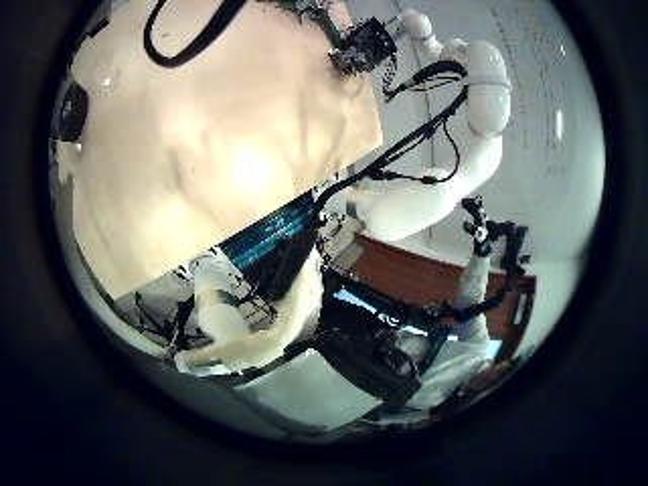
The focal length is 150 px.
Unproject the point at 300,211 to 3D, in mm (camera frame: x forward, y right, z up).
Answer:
(490, -85, -156)

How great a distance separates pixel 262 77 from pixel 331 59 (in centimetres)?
28.4

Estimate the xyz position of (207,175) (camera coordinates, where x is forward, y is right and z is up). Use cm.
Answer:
(27.0, -24.9, -2.3)

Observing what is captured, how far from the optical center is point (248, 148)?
1.079ft

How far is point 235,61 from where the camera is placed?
0.29 m

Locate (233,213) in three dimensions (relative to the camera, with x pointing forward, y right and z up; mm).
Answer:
(308, -211, -113)

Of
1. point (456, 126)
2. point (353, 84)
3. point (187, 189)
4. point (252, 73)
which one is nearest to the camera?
point (187, 189)

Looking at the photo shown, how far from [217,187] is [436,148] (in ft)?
3.94

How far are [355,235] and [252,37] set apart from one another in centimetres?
203.6

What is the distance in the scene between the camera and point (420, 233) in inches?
49.33

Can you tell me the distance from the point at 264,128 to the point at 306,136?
127mm

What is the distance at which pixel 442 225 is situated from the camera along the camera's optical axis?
41.41 inches

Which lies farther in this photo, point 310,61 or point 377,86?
point 377,86

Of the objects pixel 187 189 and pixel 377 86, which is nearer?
pixel 187 189

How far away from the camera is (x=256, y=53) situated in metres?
0.32

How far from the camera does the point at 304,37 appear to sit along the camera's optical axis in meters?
0.41

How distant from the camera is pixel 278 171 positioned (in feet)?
1.25

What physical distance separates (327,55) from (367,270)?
1.81m

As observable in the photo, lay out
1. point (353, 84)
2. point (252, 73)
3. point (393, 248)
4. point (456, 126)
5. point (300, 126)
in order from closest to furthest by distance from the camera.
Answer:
point (252, 73) → point (300, 126) → point (353, 84) → point (456, 126) → point (393, 248)

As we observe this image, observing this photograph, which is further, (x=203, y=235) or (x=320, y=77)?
(x=320, y=77)

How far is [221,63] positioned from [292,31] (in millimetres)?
253

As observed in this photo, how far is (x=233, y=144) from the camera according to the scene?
1.004 ft

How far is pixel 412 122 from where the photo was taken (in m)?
0.99
